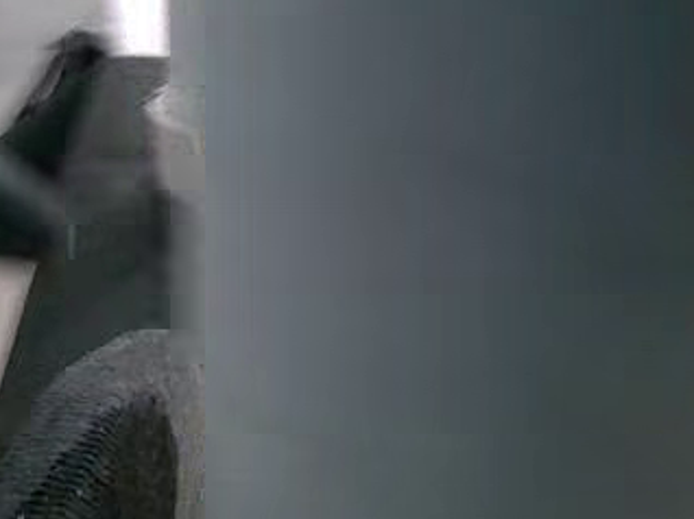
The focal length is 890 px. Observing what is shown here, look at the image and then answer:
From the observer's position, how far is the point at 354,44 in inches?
1.79

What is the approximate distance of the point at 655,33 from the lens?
4.2 cm

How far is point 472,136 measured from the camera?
4.5 cm

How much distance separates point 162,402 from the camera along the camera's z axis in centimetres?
8.1

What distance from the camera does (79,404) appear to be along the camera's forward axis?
0.08m

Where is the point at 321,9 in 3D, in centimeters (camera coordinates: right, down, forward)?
(-0.1, -1.3, 4.6)

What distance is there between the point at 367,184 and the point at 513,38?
0.036 feet

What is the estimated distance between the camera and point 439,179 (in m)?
0.05

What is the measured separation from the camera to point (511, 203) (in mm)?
46

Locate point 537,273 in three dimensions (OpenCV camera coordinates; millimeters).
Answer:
(10, 1, 47)

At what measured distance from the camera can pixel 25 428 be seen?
77 millimetres

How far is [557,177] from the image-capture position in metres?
0.04

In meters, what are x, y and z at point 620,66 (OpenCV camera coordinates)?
(0.013, -0.009, 0.042)
